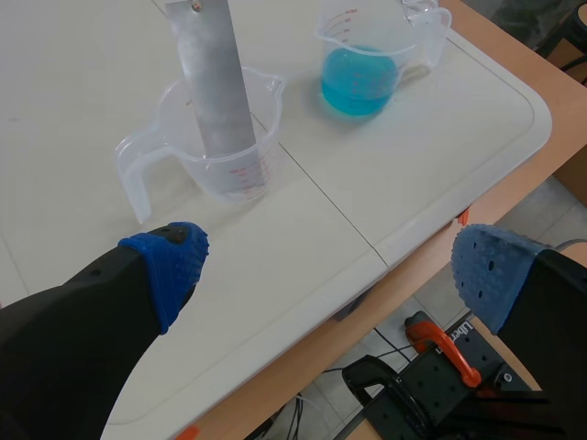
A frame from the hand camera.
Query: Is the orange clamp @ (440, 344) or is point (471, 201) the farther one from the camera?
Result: The orange clamp @ (440, 344).
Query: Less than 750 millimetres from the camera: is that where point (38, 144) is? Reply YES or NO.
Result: YES.
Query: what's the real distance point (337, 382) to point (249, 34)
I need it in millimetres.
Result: 973 millimetres.
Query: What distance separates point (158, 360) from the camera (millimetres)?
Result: 275 millimetres.
